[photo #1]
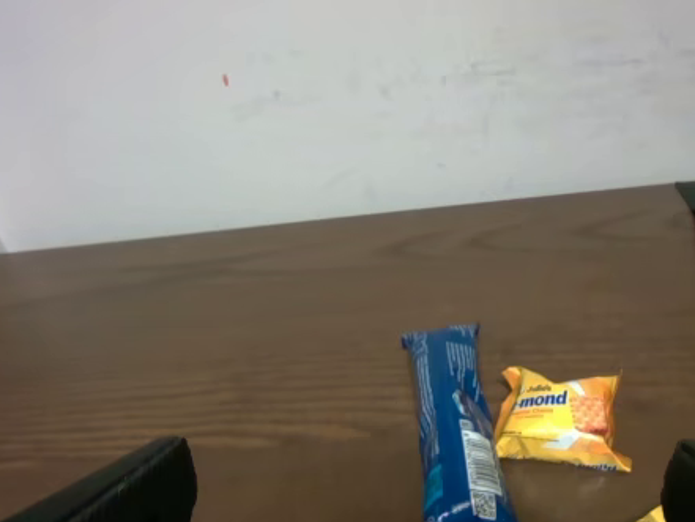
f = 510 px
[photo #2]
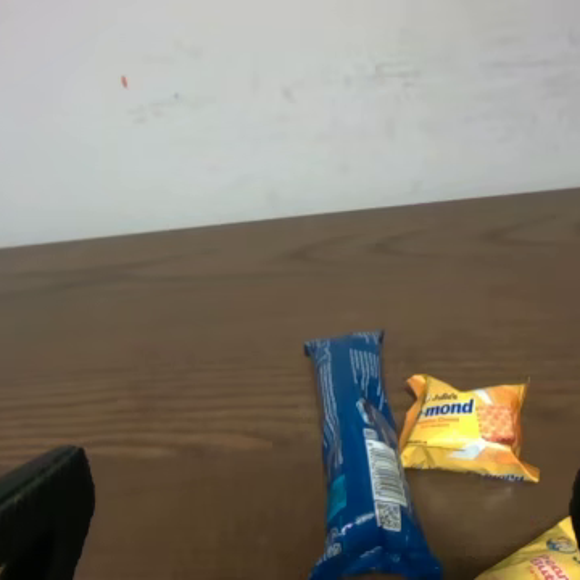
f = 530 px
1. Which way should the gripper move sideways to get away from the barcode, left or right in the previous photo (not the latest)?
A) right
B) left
B
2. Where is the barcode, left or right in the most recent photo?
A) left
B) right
B
